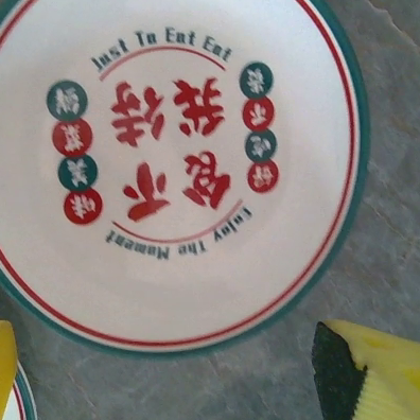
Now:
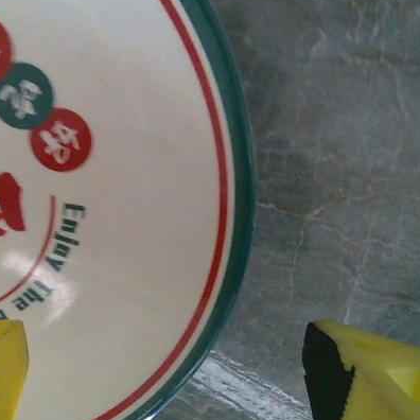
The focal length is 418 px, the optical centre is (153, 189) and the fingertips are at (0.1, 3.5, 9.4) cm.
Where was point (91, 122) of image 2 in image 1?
[281, 176]
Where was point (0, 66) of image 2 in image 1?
[261, 126]
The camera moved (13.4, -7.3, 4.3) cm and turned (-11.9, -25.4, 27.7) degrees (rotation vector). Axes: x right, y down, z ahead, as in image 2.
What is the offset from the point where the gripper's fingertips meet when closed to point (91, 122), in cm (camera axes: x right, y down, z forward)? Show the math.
Match in image 1: (281, 176)
Lens distortion: small
Corrected for the turn = (281, 176) rotated by (11.9, 25.4, -27.7) degrees = (485, -62)
Parallax in x = 485 - 91 = 394 px
Pixels from centre = 485 - 153 = 332 px
Depth = (focal length * move right - pixels from centre * move ahead) / parallax = (418 * 13.4 - 332 * 4.3) / 394 = (5601.2 - 1427.6) / 394 = 4173.6 / 394 = 10.6 cm
Right of the camera = (x - centre x) * depth / focal length = (91 - 153) * 10.6 / 418 = -1.6 cm
Down from the camera = (y - centre y) * depth / focal length = (122 - 189) * 10.6 / 418 = -1.7 cm
From the fingertips = (right, down, depth) - fingertips = (-1.6, -1.7, 10.6) - (0.1, 3.5, 9.4) = (-1.7, -5.2, 1.2) cm
Between the fingers? no
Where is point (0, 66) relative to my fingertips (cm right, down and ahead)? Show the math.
Match in image 1: (261, 126)
Lens distortion: small
Corrected for the turn = (261, 126) rotated by (11.9, 25.4, -27.7) degrees = (426, -105)
Parallax in x = 426 - 0 = 426 px
Pixels from centre = 426 - 153 = 273 px
Depth = (focal length * move right - pixels from centre * move ahead) / parallax = (418 * 13.4 - 273 * 4.3) / 426 = (5601.2 - 1173.9) / 426 = 4427.3 / 426 = 10.4 cm
Right of the camera = (x - centre x) * depth / focal length = (0 - 153) * 10.4 / 418 = -3.8 cm
Down from the camera = (y - centre y) * depth / focal length = (66 - 189) * 10.4 / 418 = -3.1 cm
From the fingertips = (right, down, depth) - fingertips = (-3.8, -3.1, 10.4) - (0.1, 3.5, 9.4) = (-3.9, -6.6, 1.0) cm
Between the fingers? no
